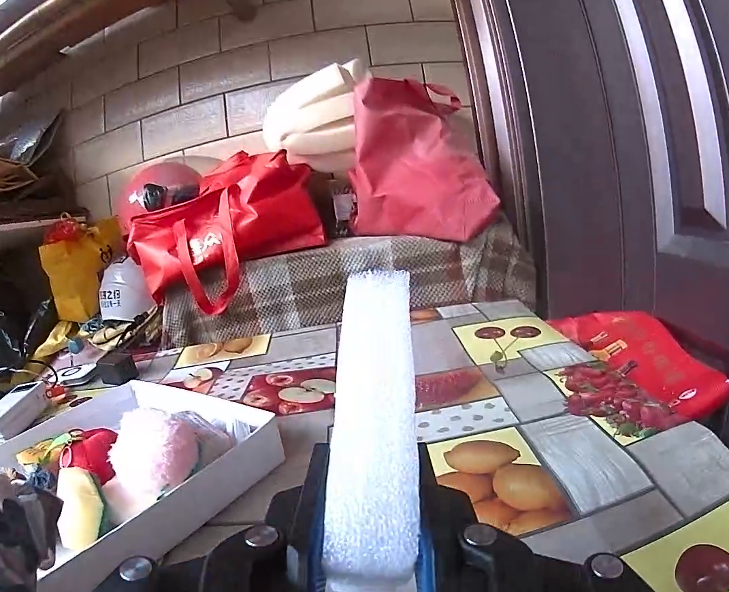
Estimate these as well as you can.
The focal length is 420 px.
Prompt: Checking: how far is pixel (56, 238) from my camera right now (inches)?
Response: 33 in

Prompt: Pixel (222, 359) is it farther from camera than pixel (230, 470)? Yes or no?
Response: yes

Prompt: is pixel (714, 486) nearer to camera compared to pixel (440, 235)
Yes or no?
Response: yes

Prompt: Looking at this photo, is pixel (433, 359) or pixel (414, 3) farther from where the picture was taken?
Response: pixel (414, 3)

